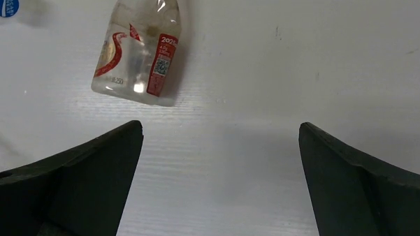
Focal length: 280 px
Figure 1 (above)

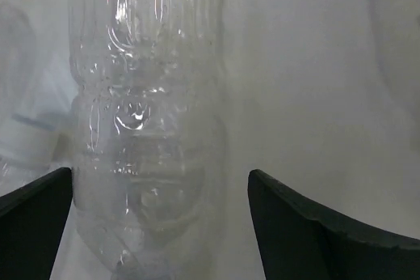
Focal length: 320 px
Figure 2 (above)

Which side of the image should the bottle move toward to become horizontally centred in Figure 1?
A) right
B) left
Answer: A) right
